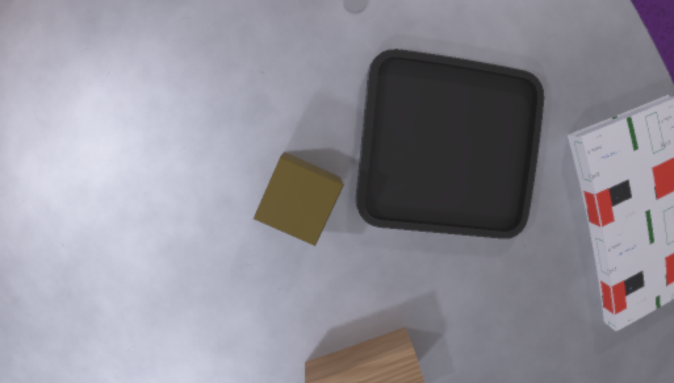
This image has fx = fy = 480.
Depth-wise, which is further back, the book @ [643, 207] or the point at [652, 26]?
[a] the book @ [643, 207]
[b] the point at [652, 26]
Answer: b
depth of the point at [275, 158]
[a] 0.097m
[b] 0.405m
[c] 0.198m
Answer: b
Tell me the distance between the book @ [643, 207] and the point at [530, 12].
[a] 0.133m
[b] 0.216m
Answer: b
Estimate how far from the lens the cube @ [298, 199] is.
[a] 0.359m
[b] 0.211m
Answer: a
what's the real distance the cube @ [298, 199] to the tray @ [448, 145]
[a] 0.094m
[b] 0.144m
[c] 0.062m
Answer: b
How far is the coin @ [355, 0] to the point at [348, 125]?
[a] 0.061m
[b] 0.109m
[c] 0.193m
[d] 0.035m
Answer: b
